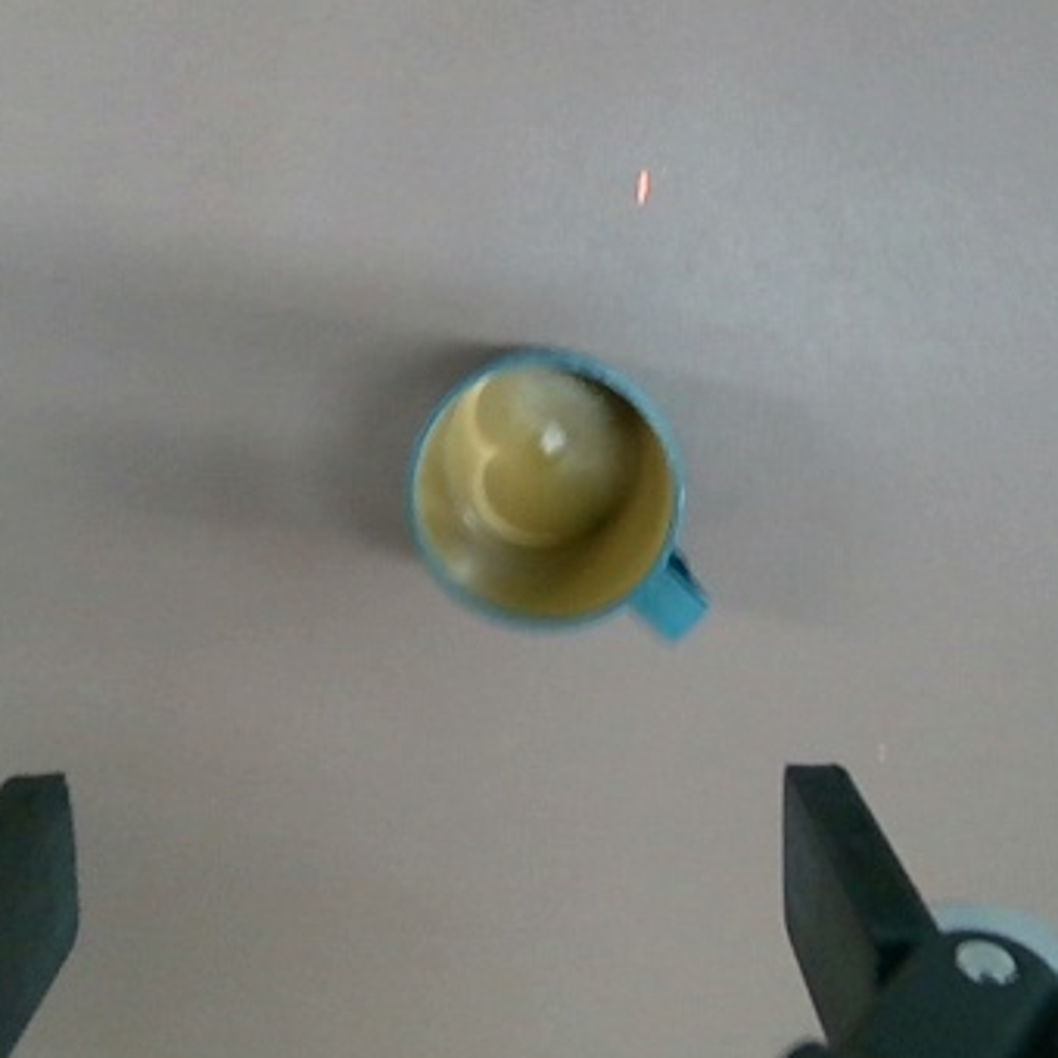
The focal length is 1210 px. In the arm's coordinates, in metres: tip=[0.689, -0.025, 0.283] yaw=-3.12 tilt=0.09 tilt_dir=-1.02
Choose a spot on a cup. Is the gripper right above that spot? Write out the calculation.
Cup: pixel (546, 493)
Spot straight below the gripper: (508, 483)
Error right in the image ≈ 0.014 m
Error up in the image ≈ -0.003 m
Image right, in the arm's axes = (cos(yaw), sin(yaw)) = (cos(-3.12), sin(-3.12)) = (-1.000, -0.022)
Image up, in the arm's axes = (-sin(yaw), cos(yaw)) = (0.022, -1.000)
Move = error right * image right + error up * image up = 0.014 * (-1.000, -0.022) + (-0.003) * (0.022, -1.000) = (-0.014, 0.003) m
Goal = tip + move = (0.689, -0.025) + (-0.014, 0.003) = (0.675, -0.022) m
Length of the move = sqrt((-0.014)^2 + 0.003^2) = 0.014 m
Lined up (within 0.02 m)? 0.014 < 0.02, so yes
